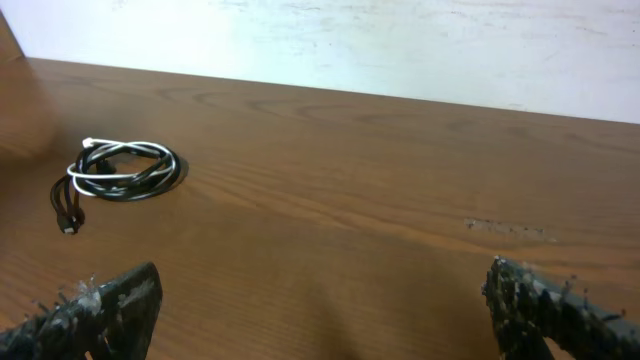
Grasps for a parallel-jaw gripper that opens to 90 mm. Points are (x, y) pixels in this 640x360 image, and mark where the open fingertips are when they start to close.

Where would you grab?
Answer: [[76, 198], [131, 155]]

